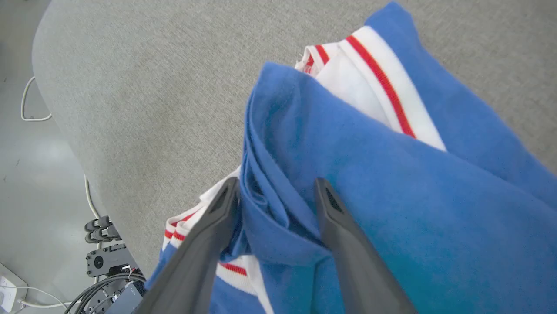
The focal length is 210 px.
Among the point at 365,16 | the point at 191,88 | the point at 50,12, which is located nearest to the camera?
the point at 365,16

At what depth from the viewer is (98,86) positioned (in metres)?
0.201

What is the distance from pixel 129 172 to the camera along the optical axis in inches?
6.96

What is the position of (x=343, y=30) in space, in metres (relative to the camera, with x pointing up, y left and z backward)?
(0.085, -0.046, -0.143)

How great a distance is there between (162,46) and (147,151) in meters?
0.090

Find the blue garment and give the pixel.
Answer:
(392, 196)

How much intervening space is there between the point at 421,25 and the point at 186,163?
0.614 ft

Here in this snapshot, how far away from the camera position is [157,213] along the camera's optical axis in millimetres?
166

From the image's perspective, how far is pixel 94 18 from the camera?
0.220 meters

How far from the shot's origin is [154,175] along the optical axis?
17.0 centimetres

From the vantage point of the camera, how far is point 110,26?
8.20 inches

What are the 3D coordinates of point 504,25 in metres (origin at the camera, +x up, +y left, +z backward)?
(0.082, -0.144, -0.124)

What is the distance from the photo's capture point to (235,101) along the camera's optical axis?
0.507ft

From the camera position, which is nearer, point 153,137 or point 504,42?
point 504,42

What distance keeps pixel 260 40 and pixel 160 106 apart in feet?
0.313

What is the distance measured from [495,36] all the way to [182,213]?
0.760 ft

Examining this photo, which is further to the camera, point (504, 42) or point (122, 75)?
point (122, 75)

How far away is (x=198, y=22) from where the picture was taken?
17.4 cm
